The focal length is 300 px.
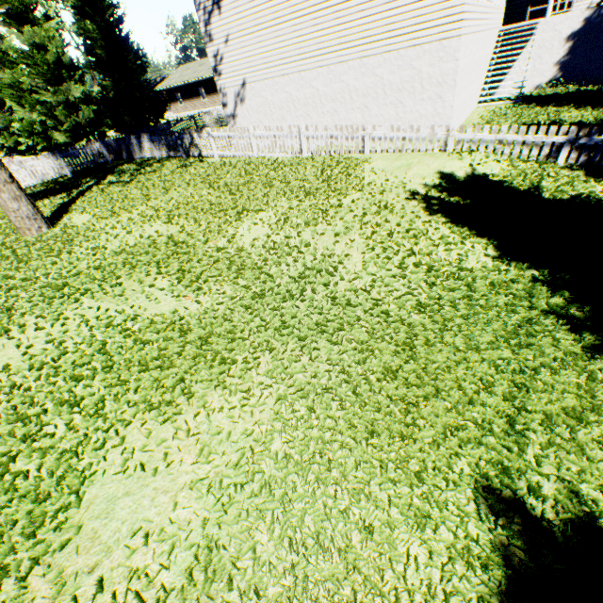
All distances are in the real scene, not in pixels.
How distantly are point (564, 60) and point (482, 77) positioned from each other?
466 centimetres

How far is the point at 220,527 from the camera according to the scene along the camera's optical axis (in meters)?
2.51

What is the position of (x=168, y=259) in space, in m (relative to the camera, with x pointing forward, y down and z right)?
(6.21, -0.86, -2.74)

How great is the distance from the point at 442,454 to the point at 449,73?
1132 centimetres

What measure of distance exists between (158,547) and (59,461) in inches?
58.5

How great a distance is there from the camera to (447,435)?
115 inches

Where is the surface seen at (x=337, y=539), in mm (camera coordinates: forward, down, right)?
(2416, 1906, 291)

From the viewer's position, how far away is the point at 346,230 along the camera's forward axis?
5.97 meters

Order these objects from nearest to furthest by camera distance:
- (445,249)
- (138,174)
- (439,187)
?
(445,249) → (439,187) → (138,174)

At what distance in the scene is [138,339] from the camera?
4.34 m

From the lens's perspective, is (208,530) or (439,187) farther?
(439,187)

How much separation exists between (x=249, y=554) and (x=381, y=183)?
7.93 metres

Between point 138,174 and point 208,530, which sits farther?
point 138,174

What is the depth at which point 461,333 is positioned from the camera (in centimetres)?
381

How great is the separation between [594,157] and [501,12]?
531 inches

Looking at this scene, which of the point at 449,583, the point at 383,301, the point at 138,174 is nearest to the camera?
the point at 449,583

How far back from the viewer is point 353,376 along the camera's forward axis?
346 centimetres

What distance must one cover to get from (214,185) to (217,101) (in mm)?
39252

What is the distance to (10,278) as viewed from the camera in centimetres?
677

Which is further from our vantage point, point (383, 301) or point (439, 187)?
point (439, 187)

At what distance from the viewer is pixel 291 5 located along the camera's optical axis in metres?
10.6

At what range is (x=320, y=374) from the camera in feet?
11.5

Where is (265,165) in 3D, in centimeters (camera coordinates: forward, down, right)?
(1109, -501, -133)
